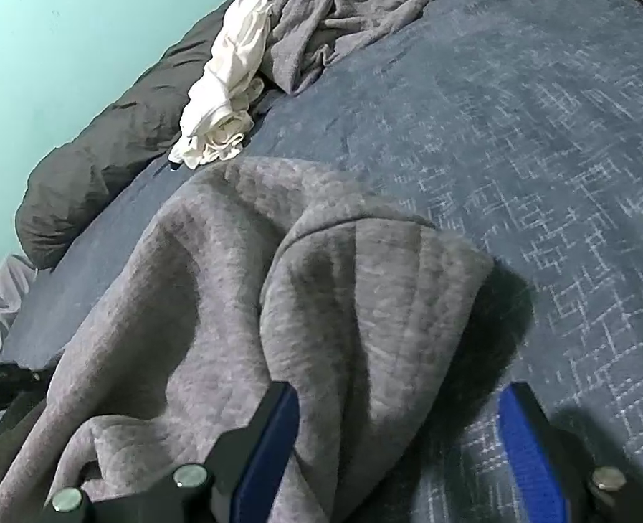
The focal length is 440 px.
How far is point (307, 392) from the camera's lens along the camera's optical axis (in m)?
0.131

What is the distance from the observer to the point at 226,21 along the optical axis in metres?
0.658

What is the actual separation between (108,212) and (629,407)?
1.086 meters

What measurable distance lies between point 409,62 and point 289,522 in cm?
44.1

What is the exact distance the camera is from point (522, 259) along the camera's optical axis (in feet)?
0.561

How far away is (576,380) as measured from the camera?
120mm

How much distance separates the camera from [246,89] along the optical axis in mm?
634

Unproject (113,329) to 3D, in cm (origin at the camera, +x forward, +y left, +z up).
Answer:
(17.5, 9.2, -2.8)

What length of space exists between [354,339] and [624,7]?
0.324 meters

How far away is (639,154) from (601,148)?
0.074 ft

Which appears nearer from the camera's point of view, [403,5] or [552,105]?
[552,105]

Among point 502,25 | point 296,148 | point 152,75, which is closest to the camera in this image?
point 502,25

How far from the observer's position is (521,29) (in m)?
0.320

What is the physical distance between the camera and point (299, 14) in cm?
60.9

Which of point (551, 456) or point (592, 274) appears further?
point (592, 274)

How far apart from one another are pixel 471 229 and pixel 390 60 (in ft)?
1.130

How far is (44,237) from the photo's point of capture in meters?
1.062

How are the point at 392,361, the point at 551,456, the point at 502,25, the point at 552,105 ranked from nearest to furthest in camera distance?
the point at 551,456 → the point at 392,361 → the point at 552,105 → the point at 502,25

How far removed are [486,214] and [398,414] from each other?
117mm

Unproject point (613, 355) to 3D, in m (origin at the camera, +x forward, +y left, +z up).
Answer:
(0.115, -0.092, -0.030)

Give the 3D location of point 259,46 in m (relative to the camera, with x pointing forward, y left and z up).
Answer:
(0.614, 0.106, 0.326)

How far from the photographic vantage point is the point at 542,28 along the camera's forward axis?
11.73 inches

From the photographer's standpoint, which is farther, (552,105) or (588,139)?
(552,105)
